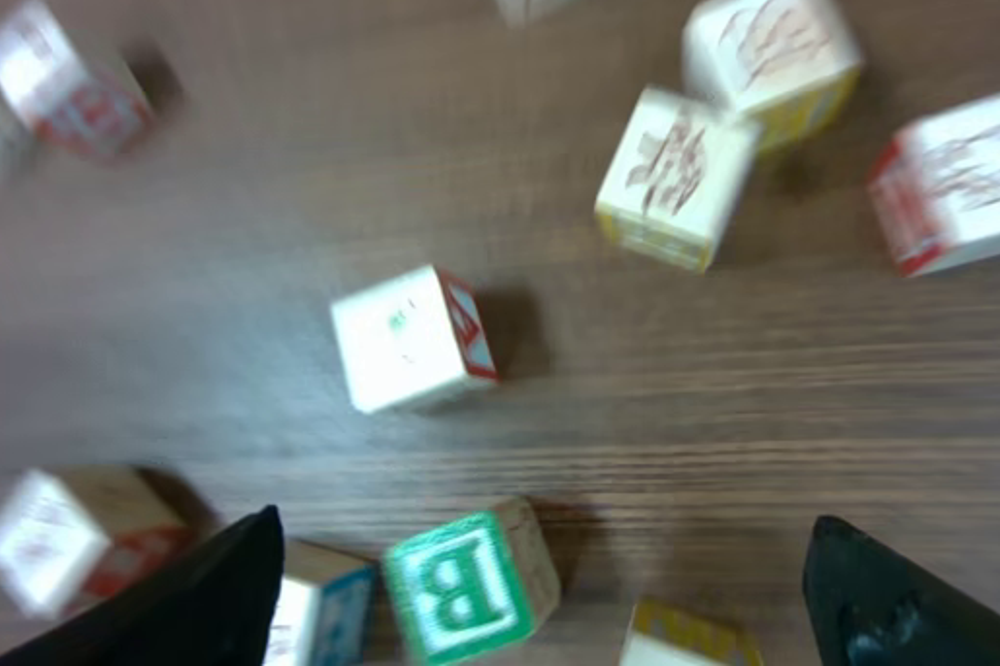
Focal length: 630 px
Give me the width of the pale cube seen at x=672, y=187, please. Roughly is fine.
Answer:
3 centimetres
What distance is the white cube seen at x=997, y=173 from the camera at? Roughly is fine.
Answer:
13 centimetres
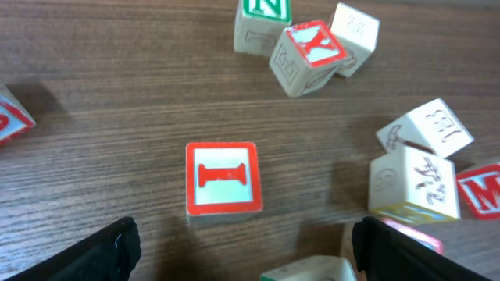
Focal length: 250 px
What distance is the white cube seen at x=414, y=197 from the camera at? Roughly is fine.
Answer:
12 centimetres
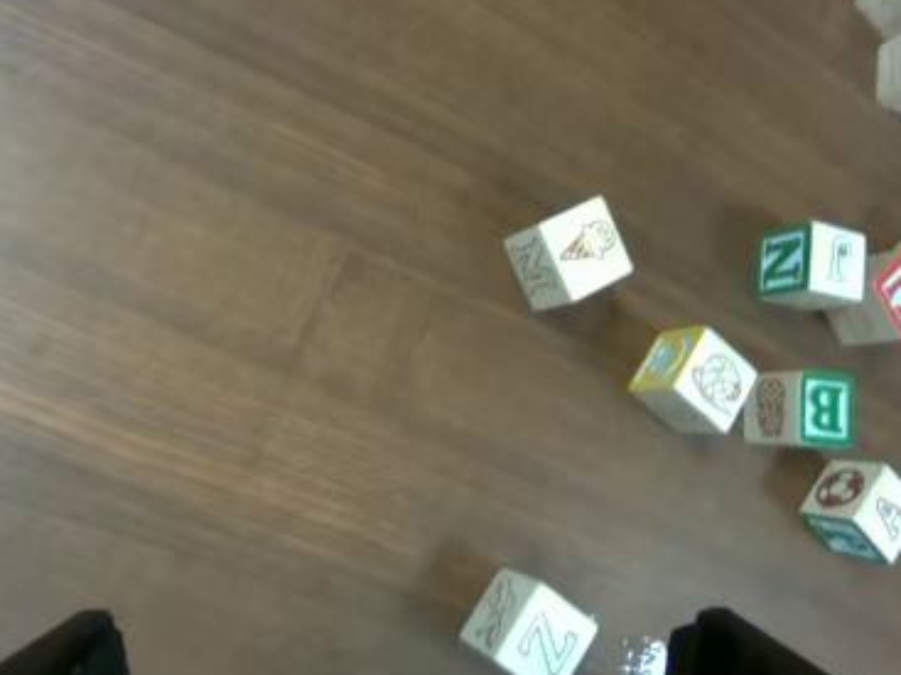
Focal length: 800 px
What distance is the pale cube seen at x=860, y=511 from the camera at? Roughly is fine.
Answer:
32 centimetres
